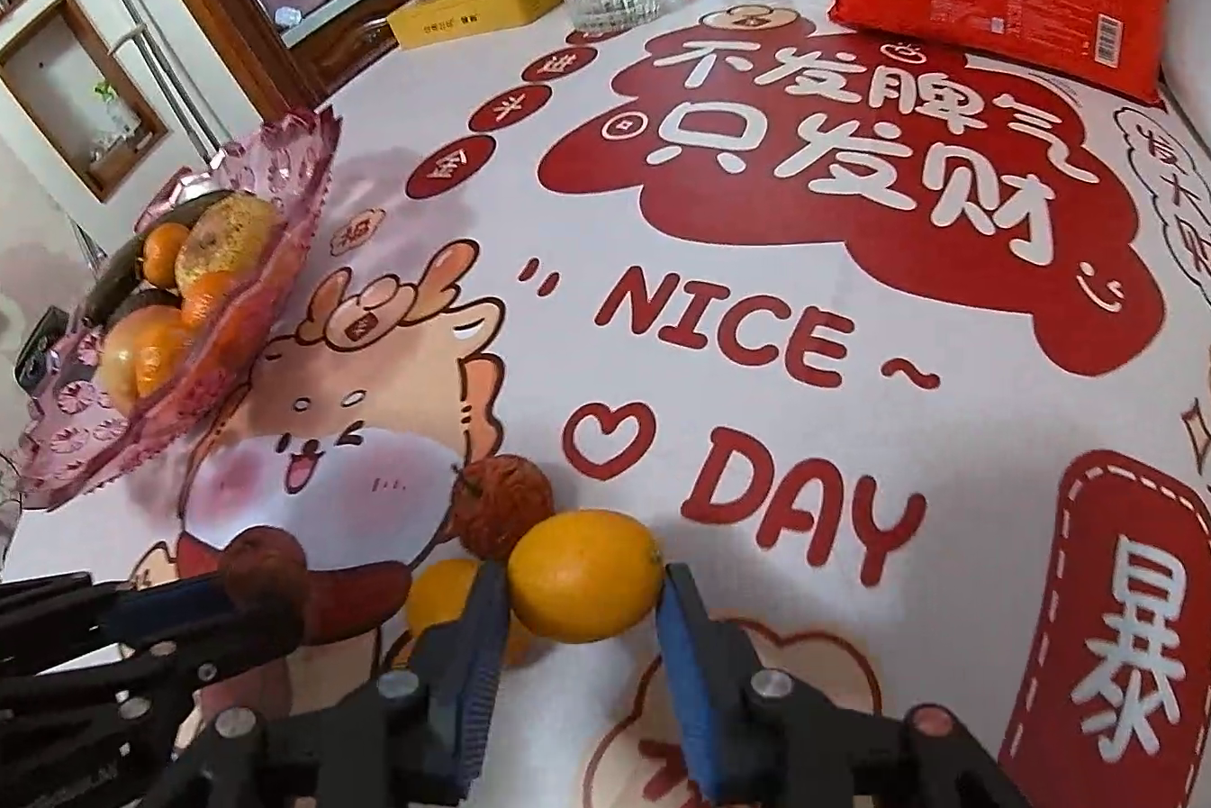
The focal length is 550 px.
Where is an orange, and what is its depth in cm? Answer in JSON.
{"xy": [587, 573], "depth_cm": 10.9}
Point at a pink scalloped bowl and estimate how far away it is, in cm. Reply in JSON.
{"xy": [287, 167], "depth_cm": 28.1}
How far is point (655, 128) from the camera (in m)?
0.26
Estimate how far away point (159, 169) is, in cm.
105.1
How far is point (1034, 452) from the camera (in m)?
0.13
